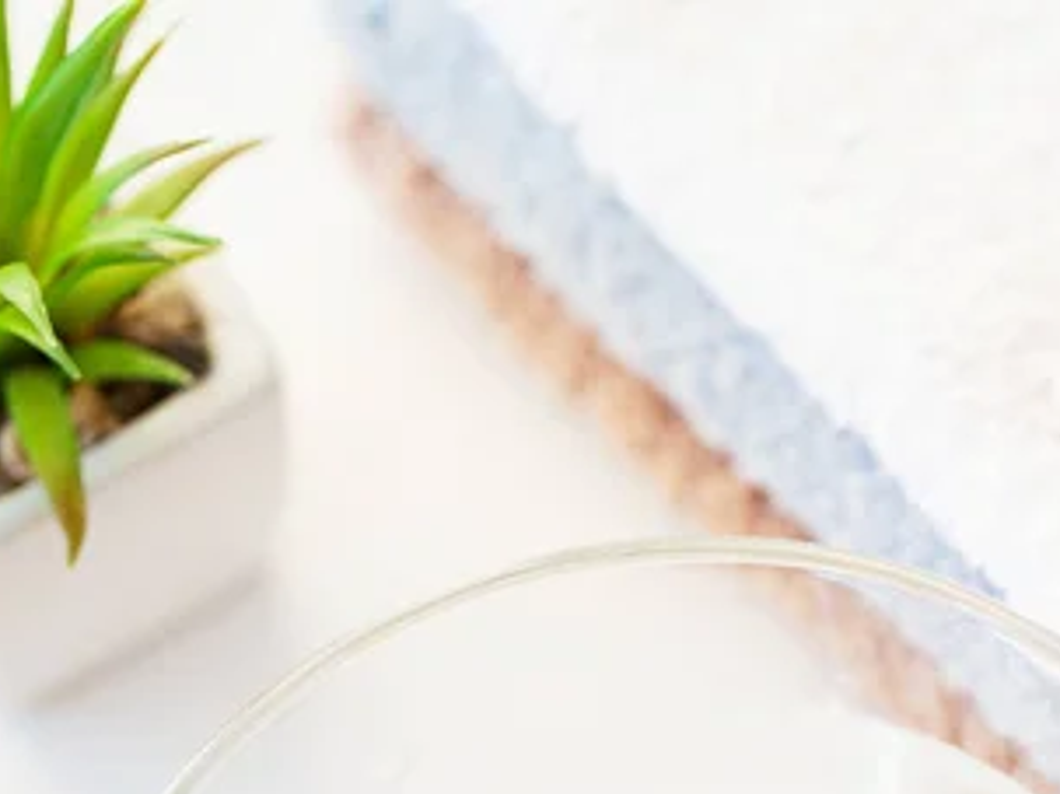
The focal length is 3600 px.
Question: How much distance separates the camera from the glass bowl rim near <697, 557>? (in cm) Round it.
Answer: 40 centimetres

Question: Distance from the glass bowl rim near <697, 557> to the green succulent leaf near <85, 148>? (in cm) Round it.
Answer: 10 centimetres

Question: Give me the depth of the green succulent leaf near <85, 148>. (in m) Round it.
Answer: 0.44 metres

